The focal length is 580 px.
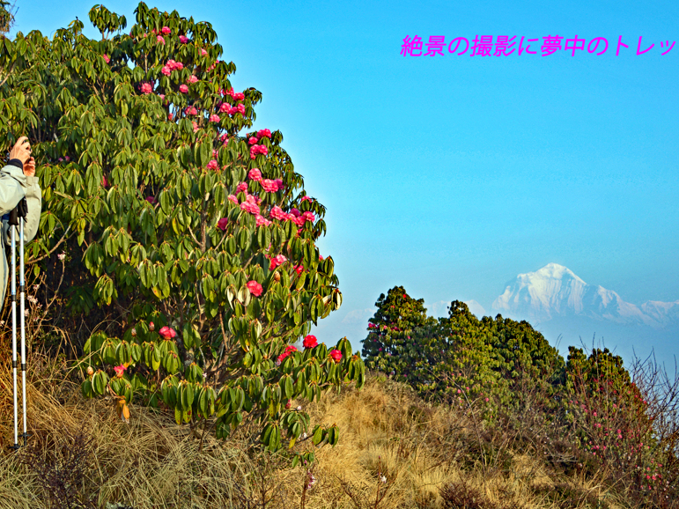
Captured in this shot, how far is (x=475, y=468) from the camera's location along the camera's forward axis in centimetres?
529

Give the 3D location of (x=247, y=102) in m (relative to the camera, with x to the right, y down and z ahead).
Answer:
(-0.92, -1.52, 5.78)

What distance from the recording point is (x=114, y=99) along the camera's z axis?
17.4 ft

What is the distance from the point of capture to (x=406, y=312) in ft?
29.9

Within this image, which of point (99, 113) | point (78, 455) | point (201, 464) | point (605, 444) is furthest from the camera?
point (605, 444)

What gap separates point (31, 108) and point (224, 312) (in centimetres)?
277

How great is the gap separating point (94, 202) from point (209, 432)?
75.2 inches

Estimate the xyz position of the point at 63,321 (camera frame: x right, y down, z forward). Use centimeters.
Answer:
(-257, 63, 532)

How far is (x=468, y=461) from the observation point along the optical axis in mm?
5764

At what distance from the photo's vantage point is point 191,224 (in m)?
4.29

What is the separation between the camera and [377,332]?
9.31 meters

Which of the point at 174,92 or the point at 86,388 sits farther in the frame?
the point at 174,92

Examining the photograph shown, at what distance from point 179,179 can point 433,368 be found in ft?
18.0

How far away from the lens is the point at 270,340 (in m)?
4.24

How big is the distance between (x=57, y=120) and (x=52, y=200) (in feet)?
5.25

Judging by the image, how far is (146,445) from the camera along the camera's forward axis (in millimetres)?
4051

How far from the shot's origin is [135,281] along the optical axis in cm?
406

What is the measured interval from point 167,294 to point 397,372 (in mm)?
5620

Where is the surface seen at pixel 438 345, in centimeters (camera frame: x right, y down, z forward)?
(147, 137, 877)

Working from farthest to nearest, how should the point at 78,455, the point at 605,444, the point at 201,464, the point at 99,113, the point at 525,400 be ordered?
1. the point at 525,400
2. the point at 605,444
3. the point at 99,113
4. the point at 201,464
5. the point at 78,455

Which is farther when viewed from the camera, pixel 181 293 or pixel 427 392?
pixel 427 392

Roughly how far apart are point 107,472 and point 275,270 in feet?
5.60

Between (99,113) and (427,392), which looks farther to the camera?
(427,392)
